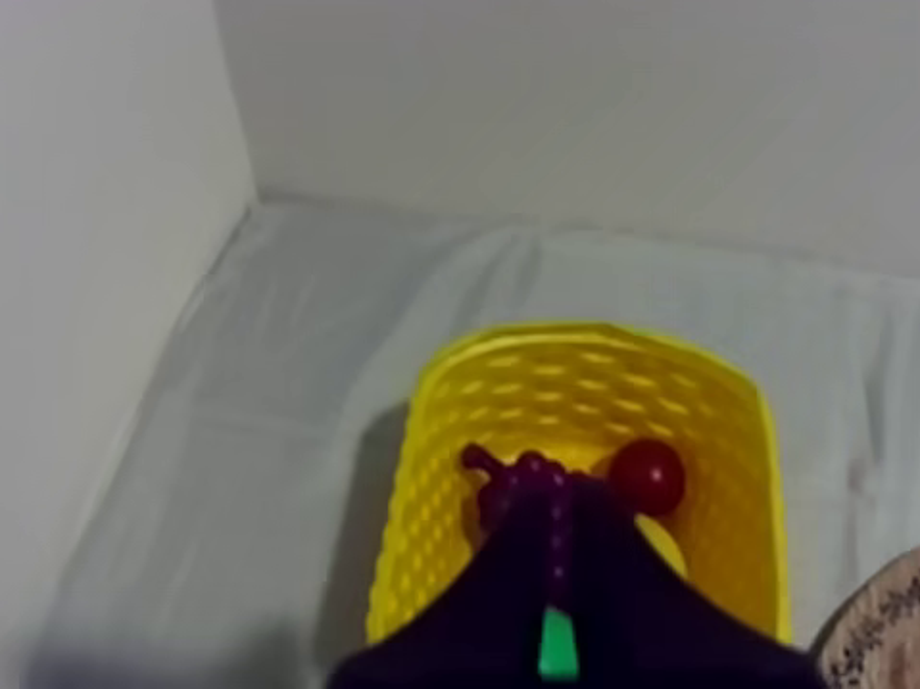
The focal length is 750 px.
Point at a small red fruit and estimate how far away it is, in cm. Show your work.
Position in the image: (646, 476)
Edge pixels: (621, 448), (679, 506)
Size in the image = sqrt((679 - 621)**2 + (506 - 448)**2) = 82 px
Real size ~ 5.2 cm
Depth = focal length * real size / size in the image = 750 * 5.2 / 82 = 47.6 cm
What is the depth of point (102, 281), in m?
0.46
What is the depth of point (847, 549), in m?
0.47
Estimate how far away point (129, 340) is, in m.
0.51
